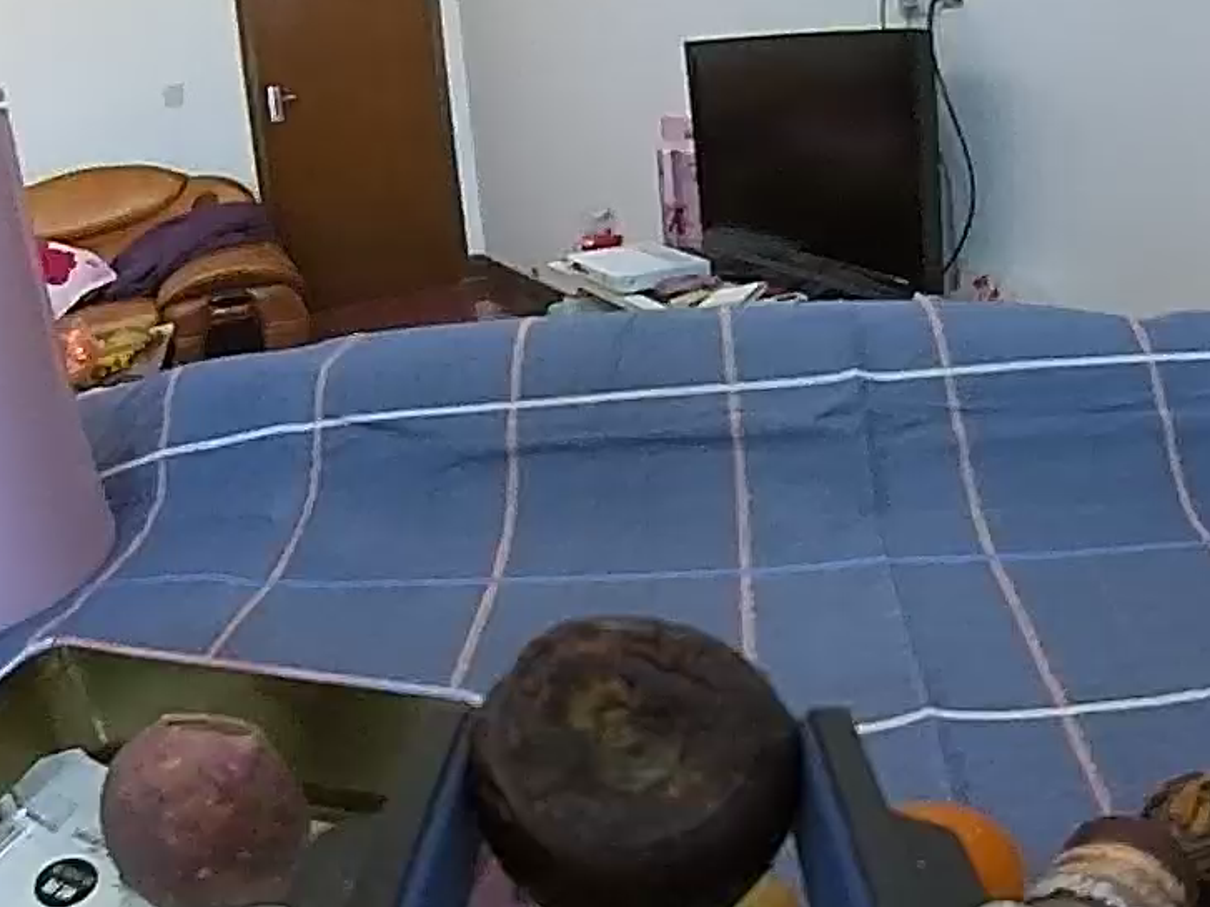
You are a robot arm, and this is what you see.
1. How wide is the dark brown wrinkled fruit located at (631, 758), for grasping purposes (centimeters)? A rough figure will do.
I'd say 3 centimeters.
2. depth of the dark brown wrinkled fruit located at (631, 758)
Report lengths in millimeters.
The depth is 104 millimeters.
